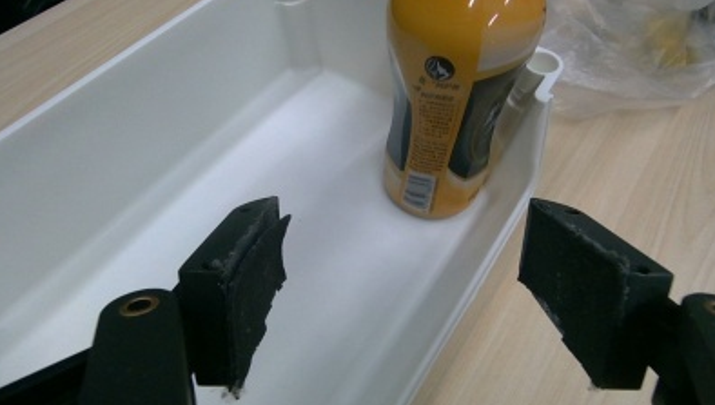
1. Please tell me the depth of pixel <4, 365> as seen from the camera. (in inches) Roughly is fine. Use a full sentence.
The depth of pixel <4, 365> is 8 inches.
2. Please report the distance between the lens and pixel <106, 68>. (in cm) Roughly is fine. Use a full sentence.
The distance between the lens and pixel <106, 68> is 20 centimeters.
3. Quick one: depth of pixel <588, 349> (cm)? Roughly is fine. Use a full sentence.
The estimated depth of pixel <588, 349> from the camera is 8 centimeters.
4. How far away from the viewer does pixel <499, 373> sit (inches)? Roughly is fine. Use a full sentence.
Pixel <499, 373> has a depth from the camera of 8 inches.
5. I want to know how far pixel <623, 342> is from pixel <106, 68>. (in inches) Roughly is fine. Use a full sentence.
The direct distance between pixel <623, 342> and pixel <106, 68> works out to 9 inches.
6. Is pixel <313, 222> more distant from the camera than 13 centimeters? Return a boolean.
true
